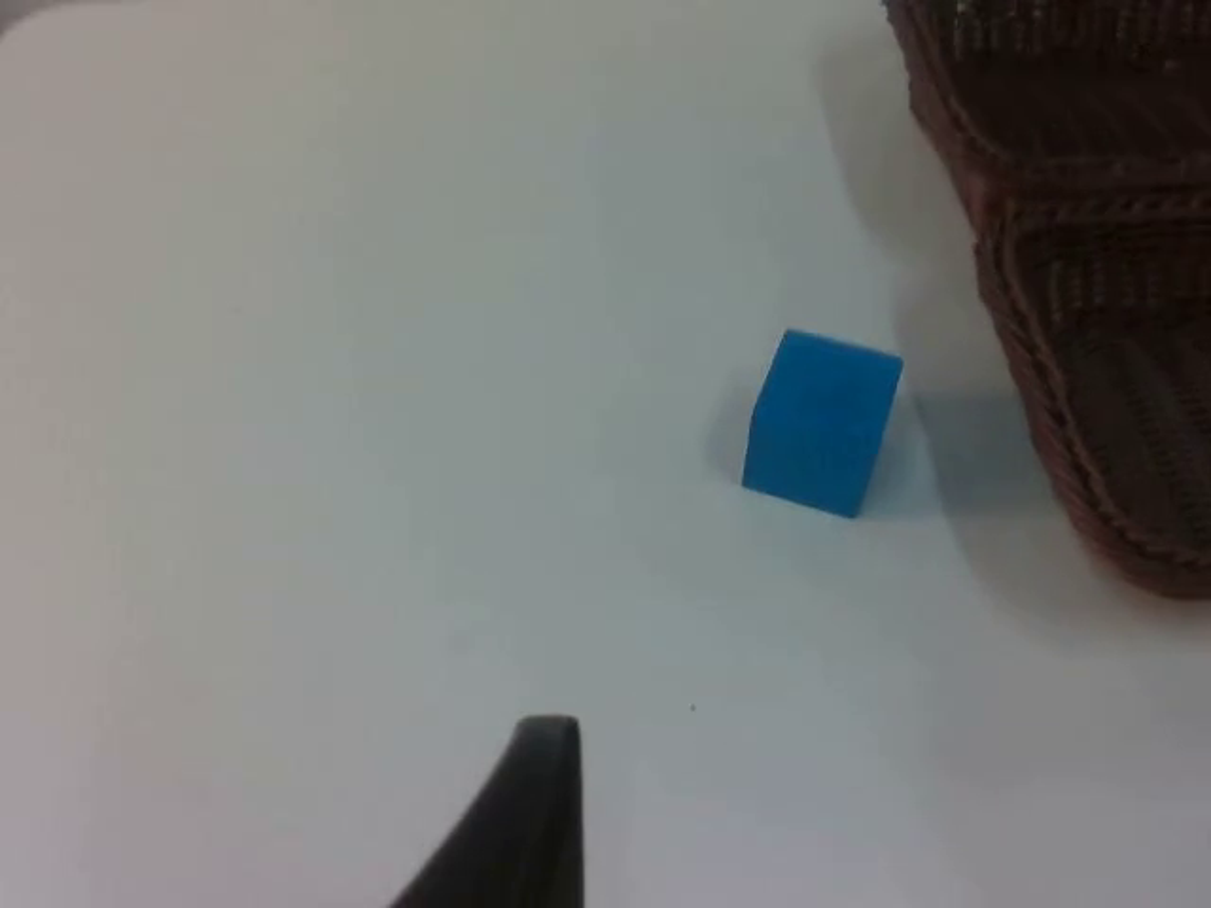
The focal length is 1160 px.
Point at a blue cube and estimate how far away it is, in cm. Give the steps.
Position in the image: (822, 411)
Opposite edges: (796, 502), (841, 342)
Apparent size = √((841 − 796)² + (502 − 342)²) = 166 px
Real size ≈ 6.7 cm
Distance = focal length × real size ÷ apparent size = 1160 × 6.7 ÷ 166 = 46.8 cm
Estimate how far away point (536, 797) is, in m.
0.097
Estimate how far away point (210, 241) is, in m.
0.580
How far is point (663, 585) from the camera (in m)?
0.455
